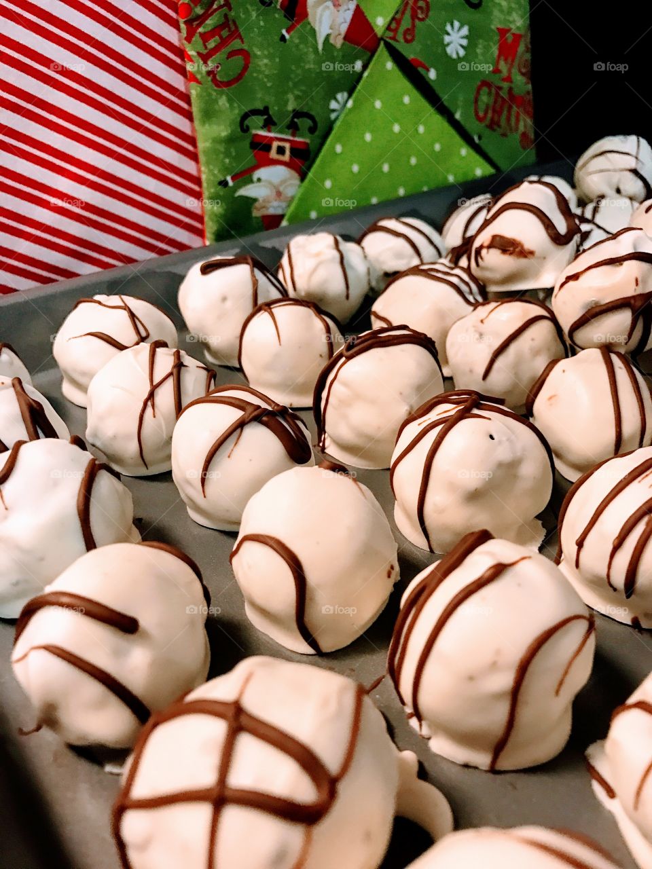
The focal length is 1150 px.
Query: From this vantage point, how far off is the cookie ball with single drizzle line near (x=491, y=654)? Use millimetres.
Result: 181
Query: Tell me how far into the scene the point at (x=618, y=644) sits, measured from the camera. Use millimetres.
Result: 206
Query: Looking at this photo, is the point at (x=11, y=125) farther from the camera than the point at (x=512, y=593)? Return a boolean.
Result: true
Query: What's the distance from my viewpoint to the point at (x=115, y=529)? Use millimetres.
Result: 216
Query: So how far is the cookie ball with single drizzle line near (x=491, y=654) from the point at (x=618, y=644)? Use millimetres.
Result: 36
